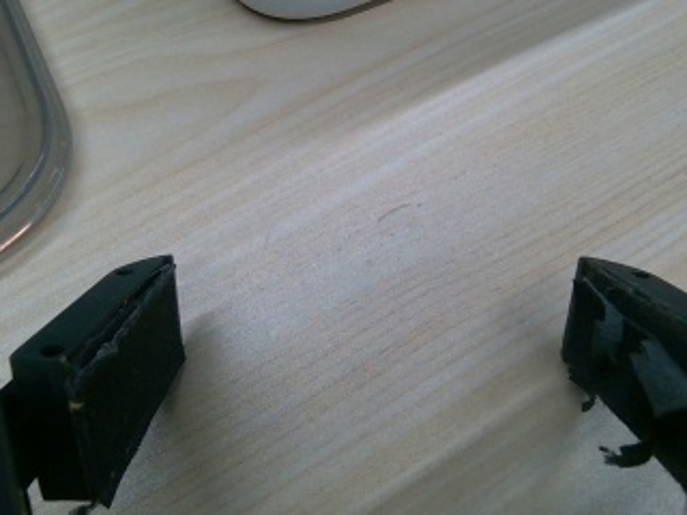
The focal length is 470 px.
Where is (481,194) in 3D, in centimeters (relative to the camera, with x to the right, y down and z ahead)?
(3.6, -1.7, 12.3)

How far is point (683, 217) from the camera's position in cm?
12.0

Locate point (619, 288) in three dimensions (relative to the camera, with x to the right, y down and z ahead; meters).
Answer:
(0.046, 0.005, 0.079)

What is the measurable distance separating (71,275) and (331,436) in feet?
0.239

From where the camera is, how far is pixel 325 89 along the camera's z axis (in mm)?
140

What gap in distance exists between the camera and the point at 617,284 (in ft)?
0.260

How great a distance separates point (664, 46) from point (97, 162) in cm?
17.7

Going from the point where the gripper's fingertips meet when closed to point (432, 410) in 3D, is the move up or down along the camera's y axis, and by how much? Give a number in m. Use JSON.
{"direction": "down", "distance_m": 0.024}

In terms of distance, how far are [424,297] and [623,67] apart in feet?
0.337

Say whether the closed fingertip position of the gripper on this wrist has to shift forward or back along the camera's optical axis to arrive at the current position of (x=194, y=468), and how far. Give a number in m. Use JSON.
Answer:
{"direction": "back", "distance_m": 0.022}

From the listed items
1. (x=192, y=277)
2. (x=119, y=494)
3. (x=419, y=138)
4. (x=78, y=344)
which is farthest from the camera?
(x=419, y=138)

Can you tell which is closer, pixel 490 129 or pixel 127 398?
pixel 127 398

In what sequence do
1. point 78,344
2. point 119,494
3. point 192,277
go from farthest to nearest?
point 192,277, point 119,494, point 78,344

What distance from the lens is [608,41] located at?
0.151 metres

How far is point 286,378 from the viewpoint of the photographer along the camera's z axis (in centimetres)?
10.0

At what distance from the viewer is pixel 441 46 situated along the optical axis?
0.149 meters

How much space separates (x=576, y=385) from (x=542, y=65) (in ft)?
0.324

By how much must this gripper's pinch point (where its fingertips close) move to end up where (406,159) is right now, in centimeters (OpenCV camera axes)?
(1.1, -3.4, 1.4)

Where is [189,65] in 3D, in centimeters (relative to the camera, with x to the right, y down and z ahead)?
(-4.8, -6.0, 14.4)

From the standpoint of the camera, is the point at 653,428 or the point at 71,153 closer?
the point at 653,428

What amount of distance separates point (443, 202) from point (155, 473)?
0.297 feet

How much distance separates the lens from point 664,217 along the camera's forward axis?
0.395 ft

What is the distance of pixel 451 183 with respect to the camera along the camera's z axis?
124mm

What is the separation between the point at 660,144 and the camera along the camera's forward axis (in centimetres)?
13.1

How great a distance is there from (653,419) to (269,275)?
0.259ft

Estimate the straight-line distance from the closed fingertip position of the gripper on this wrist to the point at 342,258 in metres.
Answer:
0.010
